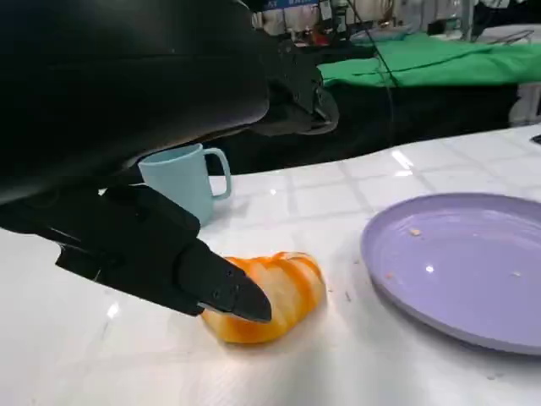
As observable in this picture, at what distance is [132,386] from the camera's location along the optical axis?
235mm

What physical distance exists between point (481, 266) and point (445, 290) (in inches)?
1.84

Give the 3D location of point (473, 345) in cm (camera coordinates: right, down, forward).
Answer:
(13.6, 9.7, 22.5)

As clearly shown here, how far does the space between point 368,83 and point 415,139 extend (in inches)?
6.58

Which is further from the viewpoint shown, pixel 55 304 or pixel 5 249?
pixel 5 249

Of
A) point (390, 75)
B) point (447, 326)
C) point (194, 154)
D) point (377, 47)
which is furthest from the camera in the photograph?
point (377, 47)

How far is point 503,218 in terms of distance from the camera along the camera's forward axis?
32.6 cm

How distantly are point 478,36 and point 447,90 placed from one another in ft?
1.997

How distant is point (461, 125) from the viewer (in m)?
0.731

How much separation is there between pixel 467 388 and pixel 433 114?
649 millimetres

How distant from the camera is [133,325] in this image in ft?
0.947

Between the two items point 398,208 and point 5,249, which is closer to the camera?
point 398,208

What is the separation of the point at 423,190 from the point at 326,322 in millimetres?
250

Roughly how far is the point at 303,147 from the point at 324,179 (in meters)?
0.247

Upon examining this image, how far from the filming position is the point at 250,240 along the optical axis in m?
0.384

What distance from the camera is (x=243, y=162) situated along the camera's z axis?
0.728 meters

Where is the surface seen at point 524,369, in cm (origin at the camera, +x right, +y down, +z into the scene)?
(15.6, 10.3, 20.6)

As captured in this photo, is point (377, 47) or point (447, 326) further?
point (377, 47)

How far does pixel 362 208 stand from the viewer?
1.349 feet

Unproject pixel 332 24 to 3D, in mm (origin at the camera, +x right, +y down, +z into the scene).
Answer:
(178, -558, 1020)

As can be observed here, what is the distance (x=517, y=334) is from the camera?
8.77 inches

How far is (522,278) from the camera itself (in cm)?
26.6

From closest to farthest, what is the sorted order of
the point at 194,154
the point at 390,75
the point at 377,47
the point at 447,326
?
the point at 447,326, the point at 194,154, the point at 390,75, the point at 377,47
